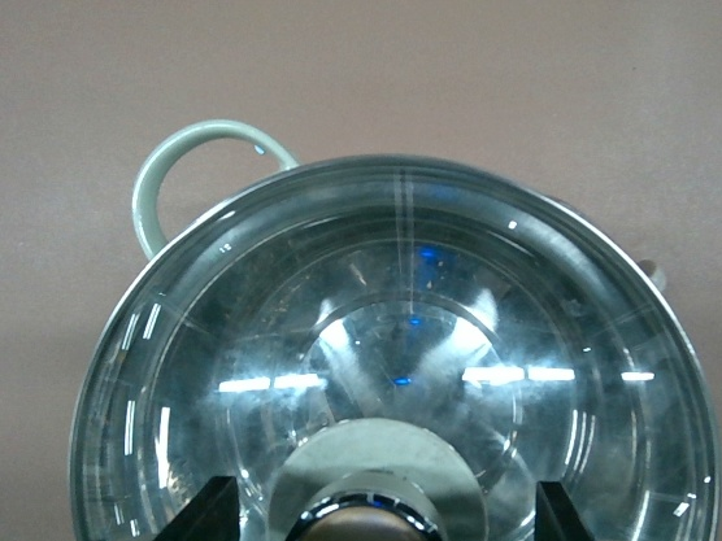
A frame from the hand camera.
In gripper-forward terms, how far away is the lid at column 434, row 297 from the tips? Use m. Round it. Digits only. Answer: 0.05
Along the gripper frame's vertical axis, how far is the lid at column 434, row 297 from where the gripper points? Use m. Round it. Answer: up 0.07
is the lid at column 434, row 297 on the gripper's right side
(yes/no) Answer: Yes.
